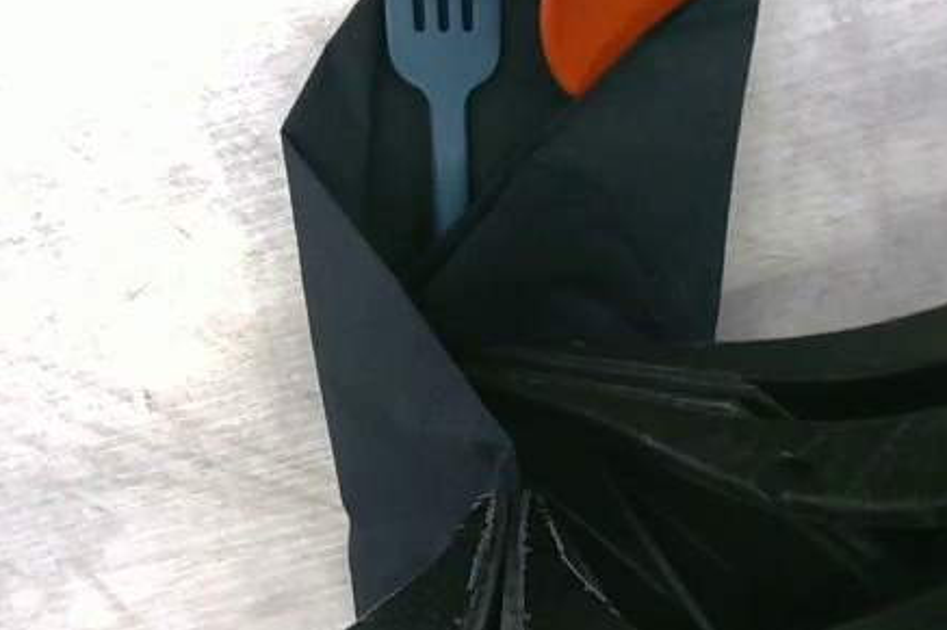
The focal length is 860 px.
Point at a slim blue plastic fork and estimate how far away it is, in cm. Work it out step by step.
Location: (443, 14)
Edges: (393, 59), (497, 59)
Size in pixels = 497 - 393 = 104 px
Physical size ≈ 2.1 cm
Depth = focal length × physical size / size in pixels = 860 × 2.1 / 104 = 17.4 cm
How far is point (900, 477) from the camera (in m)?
0.11
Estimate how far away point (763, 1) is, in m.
0.18
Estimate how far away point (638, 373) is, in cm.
16.3
